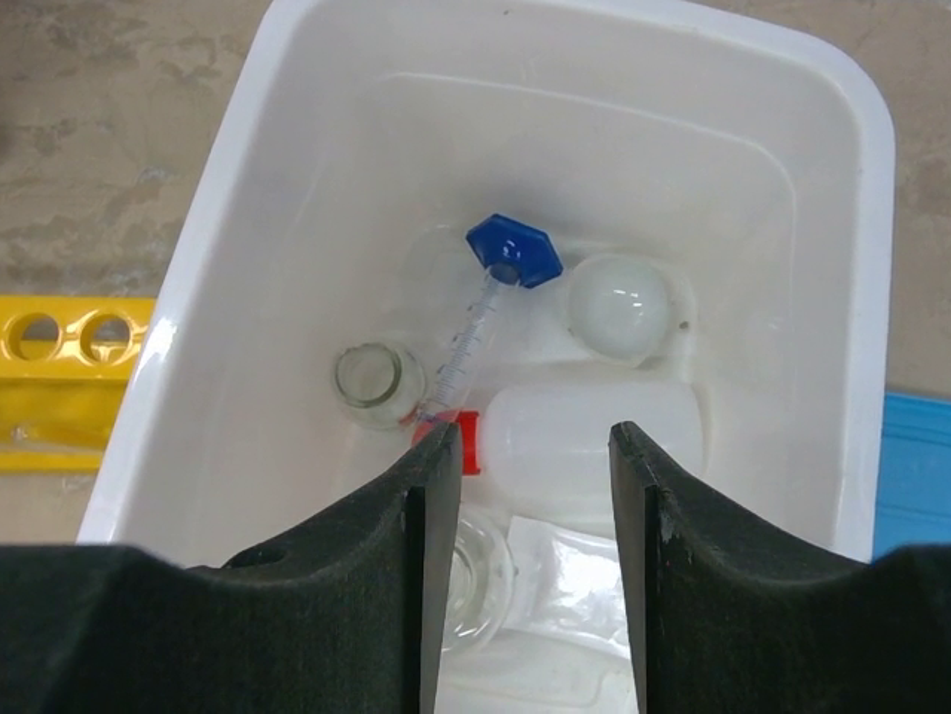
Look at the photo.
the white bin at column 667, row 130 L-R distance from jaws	0.06 m right
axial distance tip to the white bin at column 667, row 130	0.18 m
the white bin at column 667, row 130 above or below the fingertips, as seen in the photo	above
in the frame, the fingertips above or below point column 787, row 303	below
